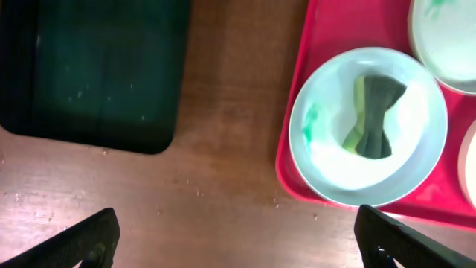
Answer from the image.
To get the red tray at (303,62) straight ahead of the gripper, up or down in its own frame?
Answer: Up
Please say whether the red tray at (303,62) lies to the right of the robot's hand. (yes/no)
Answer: Yes
